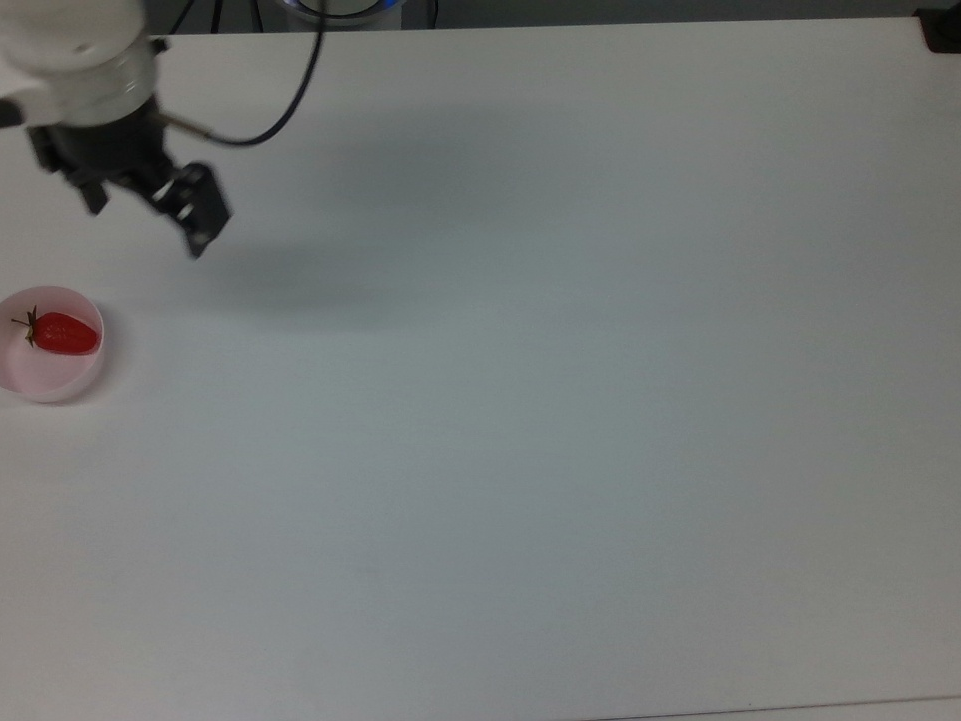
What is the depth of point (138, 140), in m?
0.58
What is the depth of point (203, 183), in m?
0.62
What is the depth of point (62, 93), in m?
0.52
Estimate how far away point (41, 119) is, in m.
0.54
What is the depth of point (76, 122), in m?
0.54
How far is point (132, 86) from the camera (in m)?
0.54
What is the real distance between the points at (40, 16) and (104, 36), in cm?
3.7
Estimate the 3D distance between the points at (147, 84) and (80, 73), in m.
0.05
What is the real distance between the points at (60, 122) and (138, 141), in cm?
5.4
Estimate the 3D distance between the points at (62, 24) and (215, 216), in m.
0.20
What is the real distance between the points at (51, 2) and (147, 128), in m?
0.13
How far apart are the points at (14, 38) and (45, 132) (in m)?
0.16
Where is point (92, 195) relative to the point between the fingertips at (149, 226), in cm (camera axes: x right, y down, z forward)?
-4.1, -2.2, -1.4
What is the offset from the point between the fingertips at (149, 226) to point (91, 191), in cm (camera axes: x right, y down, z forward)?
-4.0, -2.5, -1.8
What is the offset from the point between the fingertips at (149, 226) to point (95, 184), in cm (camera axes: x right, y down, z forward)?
-3.7, -3.0, -1.7
